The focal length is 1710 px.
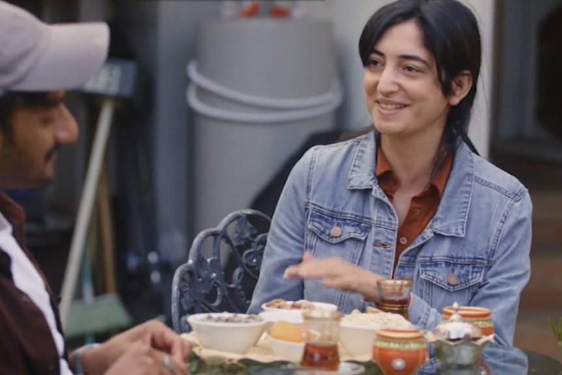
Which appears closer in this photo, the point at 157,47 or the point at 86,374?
the point at 86,374

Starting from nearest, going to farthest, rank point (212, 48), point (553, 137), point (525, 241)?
point (525, 241) → point (212, 48) → point (553, 137)

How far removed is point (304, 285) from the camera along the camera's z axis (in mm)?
4444

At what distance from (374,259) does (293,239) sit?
0.27 metres

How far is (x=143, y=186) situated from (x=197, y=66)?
34.5 inches

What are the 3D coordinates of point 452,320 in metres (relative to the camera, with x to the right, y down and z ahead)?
(0.34, 0.26, 3.35)

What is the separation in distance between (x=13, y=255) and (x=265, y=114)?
204 inches

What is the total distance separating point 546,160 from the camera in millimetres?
10877

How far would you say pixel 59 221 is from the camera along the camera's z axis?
29.7ft

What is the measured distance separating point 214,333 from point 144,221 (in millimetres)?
5389

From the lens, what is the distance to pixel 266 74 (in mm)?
8045

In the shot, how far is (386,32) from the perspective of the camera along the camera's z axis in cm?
439

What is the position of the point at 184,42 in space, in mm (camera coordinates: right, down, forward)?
(-492, -736, 8686)

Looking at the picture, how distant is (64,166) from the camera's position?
9.43m

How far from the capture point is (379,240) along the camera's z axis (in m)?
4.34

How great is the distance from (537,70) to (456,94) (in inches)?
297

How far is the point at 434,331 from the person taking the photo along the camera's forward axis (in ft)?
11.3

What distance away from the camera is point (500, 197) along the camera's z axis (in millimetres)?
4381

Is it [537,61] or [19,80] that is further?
[537,61]

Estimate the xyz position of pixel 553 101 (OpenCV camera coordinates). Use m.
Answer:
(1.90, -0.60, 11.91)

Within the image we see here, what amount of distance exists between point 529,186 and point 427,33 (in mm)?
5410

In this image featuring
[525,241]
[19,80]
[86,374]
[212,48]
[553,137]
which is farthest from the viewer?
[553,137]
